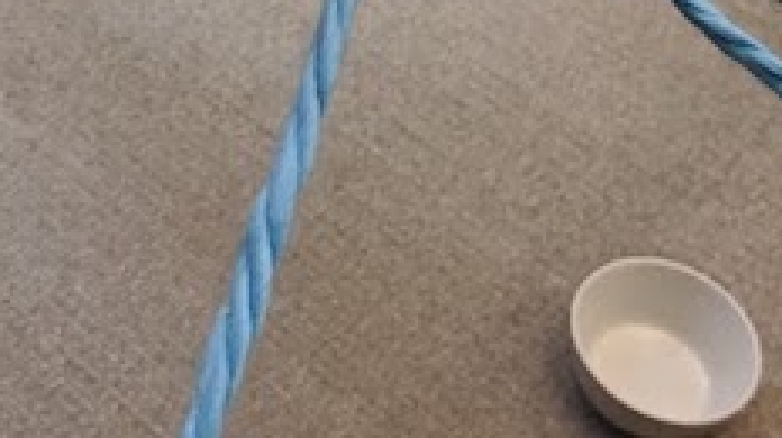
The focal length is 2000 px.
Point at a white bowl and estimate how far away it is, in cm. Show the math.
Location: (662, 348)
Edges: (581, 288), (743, 405)
Apparent size = √((743 − 581)² + (405 − 288)²) = 200 px
Actual size ≈ 16.2 cm
Distance from the camera = focal length × actual size / apparent size = 2000 × 16.2 / 200 = 162.0 cm
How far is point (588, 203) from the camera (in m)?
1.751
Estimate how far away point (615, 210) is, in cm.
174.8
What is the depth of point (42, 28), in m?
1.849
